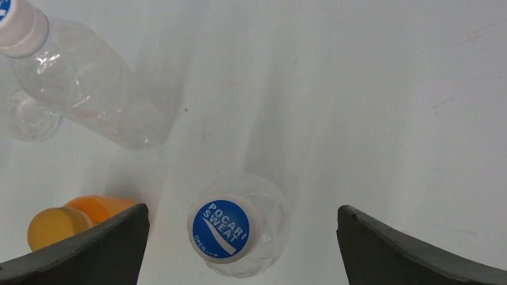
You're trying to reach the cap near (x=7, y=19). Move left or right? Tell me briefly.
Answer: Confirmed: left.
sideways move needed to align with the orange bottle near (x=53, y=225)? Tell me briefly.
Answer: 14.2cm to the left, roughly.
How far ahead along the tool axis is the orange bottle near (x=53, y=225) from the TCP? Tell me briefly.
Answer: Something like 4.3cm.
how much further forward from the gripper tips to the cap near (x=7, y=19)
Tell me briefly.
Answer: About 8.1cm along the axis.
